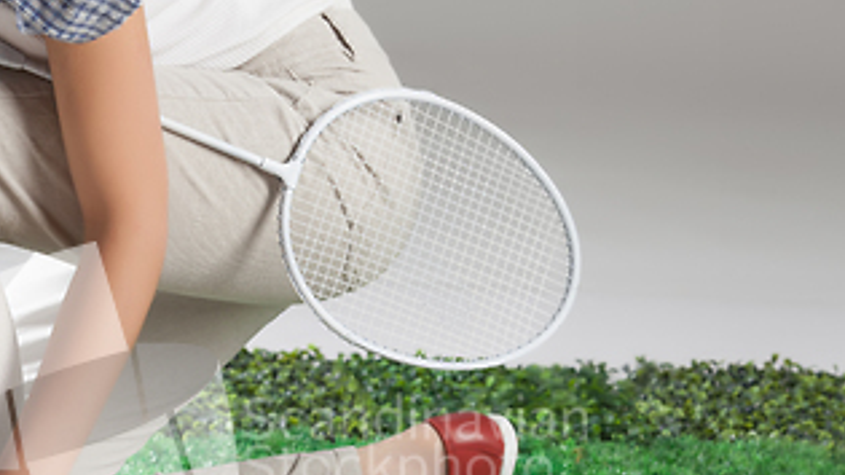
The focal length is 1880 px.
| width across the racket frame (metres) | 0.24 |
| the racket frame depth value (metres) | 1.48 |
